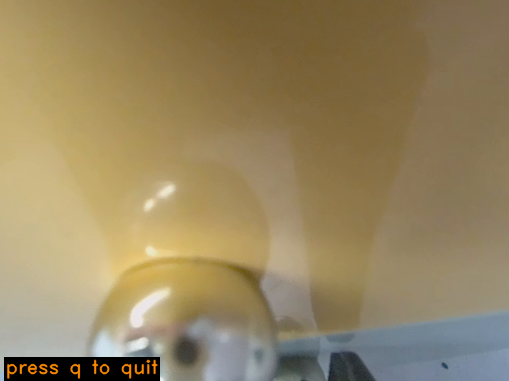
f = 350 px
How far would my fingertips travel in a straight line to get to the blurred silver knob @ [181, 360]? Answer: I estimate 2 in.
